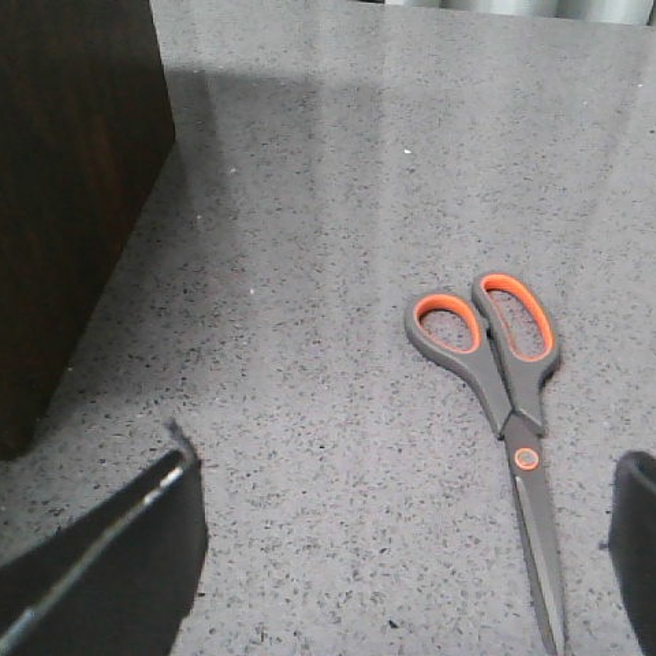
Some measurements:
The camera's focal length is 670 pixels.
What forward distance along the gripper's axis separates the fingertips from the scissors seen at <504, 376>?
Roughly 20.1 centimeters.
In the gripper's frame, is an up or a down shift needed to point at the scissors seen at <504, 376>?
Down.
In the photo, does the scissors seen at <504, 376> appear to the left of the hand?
No.
